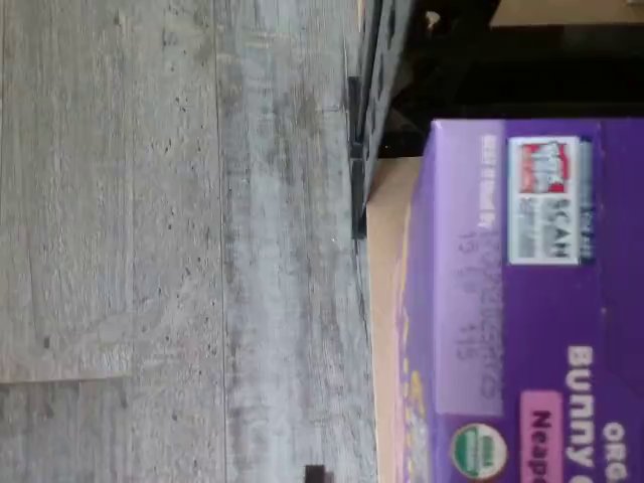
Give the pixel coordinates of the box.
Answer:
[522,302]

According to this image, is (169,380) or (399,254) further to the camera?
(169,380)

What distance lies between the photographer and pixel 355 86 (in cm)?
39.0

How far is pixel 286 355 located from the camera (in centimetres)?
38.4

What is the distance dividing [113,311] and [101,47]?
177 mm

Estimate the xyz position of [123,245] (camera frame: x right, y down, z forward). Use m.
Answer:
(-0.134, -0.005, 0.393)

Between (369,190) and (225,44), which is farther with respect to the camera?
(225,44)

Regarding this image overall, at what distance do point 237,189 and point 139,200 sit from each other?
0.06 metres

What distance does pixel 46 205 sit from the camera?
396 millimetres

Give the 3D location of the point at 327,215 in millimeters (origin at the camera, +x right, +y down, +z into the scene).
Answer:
(-2, -24, 398)

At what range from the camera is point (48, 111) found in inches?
15.94

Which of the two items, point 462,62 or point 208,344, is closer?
point 462,62

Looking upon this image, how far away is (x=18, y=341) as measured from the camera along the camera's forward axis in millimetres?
383

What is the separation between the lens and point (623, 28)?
0.27 metres

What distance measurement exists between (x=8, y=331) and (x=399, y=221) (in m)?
0.26

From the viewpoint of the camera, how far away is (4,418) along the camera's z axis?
376 millimetres

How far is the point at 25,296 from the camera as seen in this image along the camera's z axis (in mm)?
387

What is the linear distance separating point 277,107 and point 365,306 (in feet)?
0.48
